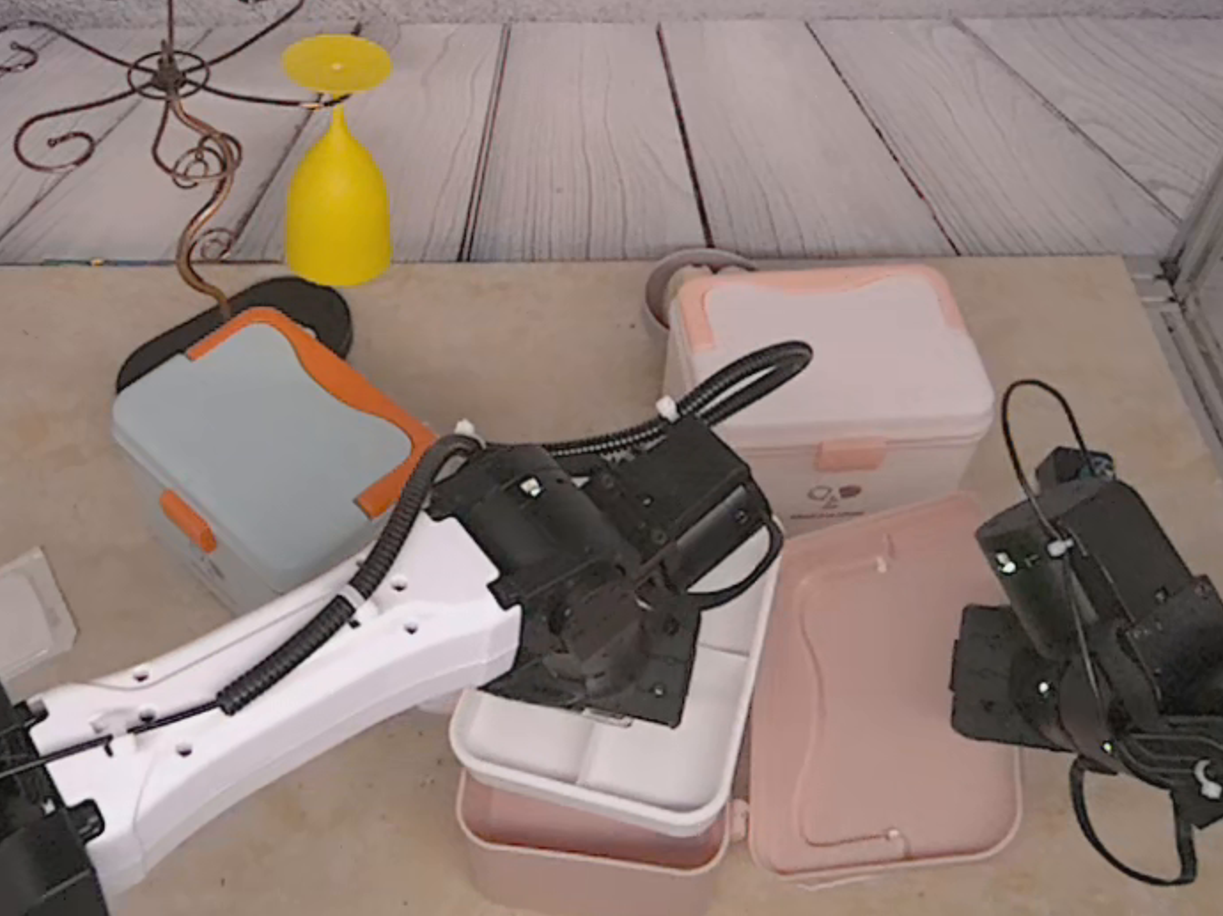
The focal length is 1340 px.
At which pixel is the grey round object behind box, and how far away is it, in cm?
(662, 268), 114.6 cm
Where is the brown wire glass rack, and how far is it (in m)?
(172, 77), 0.924 m
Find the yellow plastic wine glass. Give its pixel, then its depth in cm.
(341, 224), 98.3 cm
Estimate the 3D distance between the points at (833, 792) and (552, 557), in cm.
34.9
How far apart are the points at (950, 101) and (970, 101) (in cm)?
1.6
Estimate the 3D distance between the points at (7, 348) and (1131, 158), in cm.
101.5
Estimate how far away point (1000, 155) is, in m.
1.187
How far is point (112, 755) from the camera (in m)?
0.452
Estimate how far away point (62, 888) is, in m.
0.418
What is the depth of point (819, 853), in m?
0.887
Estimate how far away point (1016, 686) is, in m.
0.642
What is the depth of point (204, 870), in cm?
88.2
